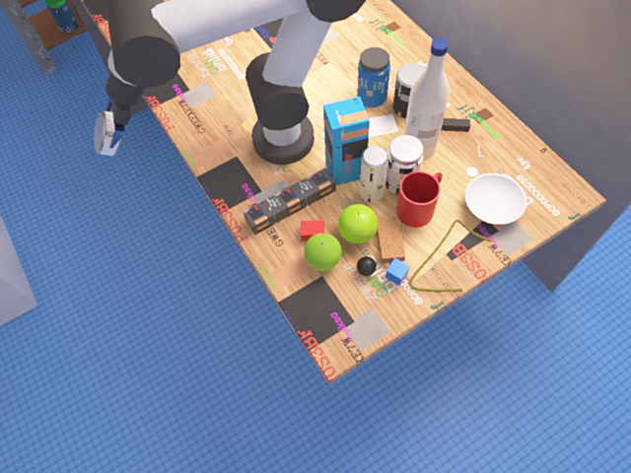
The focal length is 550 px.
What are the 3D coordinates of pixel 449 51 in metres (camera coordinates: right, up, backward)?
(0.389, 0.539, -1.596)

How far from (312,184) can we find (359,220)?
15.0 centimetres

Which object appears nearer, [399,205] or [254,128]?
[399,205]

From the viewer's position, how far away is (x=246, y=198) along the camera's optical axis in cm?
120.1

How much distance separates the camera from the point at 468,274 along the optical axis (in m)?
1.093

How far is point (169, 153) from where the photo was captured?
6.883 ft

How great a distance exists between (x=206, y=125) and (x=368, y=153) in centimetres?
43.9

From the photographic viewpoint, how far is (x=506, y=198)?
116.6 centimetres

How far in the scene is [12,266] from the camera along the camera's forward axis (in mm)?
1780

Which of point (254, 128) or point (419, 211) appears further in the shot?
point (254, 128)

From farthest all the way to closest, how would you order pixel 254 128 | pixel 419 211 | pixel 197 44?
pixel 254 128 → pixel 419 211 → pixel 197 44

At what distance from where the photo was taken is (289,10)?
3.017 feet

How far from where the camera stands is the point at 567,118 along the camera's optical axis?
1.324 m

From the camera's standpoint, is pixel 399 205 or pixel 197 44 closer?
pixel 197 44

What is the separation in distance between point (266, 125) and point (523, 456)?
45.74 inches

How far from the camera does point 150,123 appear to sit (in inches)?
85.51

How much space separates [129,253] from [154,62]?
111.5cm

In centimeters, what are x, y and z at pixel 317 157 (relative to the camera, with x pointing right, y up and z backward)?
(0.6, 18.0, -124.5)

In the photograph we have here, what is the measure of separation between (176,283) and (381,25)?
3.390 ft

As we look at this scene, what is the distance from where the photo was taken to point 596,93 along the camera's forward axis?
120.9 cm

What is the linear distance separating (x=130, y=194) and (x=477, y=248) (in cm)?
136.1

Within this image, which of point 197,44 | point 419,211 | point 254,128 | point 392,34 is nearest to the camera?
point 197,44

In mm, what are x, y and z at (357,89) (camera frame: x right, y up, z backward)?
(99, 348, -1293)
